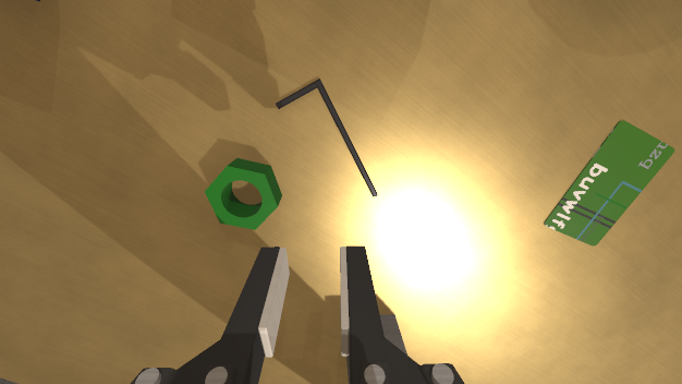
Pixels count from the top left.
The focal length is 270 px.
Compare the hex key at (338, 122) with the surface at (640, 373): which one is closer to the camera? hex key at (338, 122)
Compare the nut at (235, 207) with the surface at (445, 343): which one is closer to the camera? nut at (235, 207)
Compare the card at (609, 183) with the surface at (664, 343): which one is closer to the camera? card at (609, 183)
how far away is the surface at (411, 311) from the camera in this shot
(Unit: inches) 9.2
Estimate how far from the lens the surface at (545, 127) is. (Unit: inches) 7.2
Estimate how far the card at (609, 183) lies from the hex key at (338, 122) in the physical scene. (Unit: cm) 20.5
